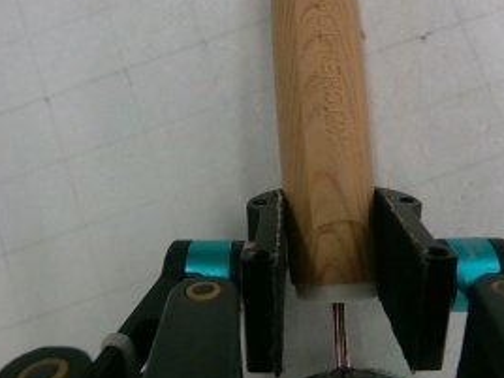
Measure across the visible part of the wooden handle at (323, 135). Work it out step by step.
Actual size: about 1.9 cm
Edge pixels: (280, 139), (367, 132)
Size in pixels = sqrt((367 - 280)^2 + (139 - 132)^2) = 87 px
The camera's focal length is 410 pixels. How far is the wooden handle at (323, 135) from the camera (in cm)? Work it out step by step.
Depth = focal length * actual size / size in pixels = 410 * 1.9 / 87 = 9.0 cm
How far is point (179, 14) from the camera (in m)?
0.12
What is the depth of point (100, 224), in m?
0.11
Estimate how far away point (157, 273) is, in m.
0.11
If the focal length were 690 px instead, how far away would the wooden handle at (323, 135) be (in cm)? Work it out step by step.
Depth = focal length * actual size / size in pixels = 690 * 1.9 / 87 = 15.1 cm
